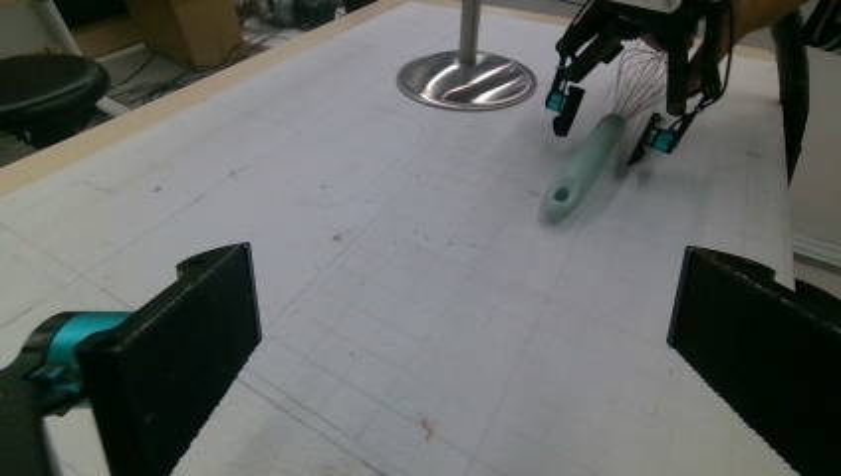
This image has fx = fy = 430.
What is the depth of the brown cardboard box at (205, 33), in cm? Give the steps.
Physical size ~ 45.1 cm
Edges: (141, 33), (240, 33)
Size in the image = 240 - 141 = 99 px
Distance = focal length * physical size / size in the image = 430 * 45.1 / 99 = 195.9 cm
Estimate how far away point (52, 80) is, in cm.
93.9
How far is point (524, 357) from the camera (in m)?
0.221
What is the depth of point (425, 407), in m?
0.202
